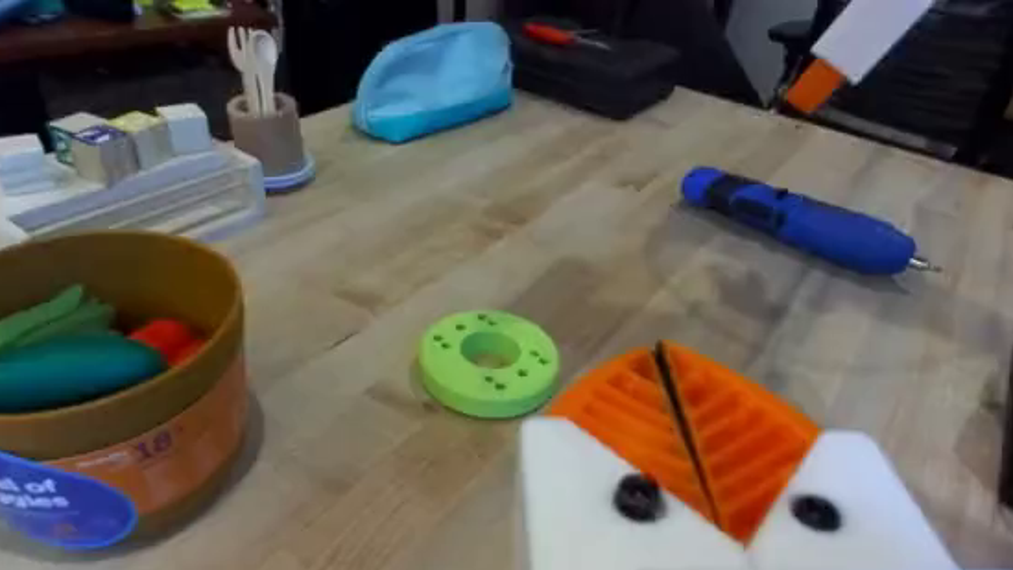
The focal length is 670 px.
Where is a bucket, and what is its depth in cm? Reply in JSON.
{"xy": [130, 452], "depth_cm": 27.0}
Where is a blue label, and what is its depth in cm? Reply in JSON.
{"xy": [56, 506], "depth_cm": 27.4}
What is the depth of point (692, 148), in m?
0.781
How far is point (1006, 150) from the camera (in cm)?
191.5
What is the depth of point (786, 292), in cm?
54.5
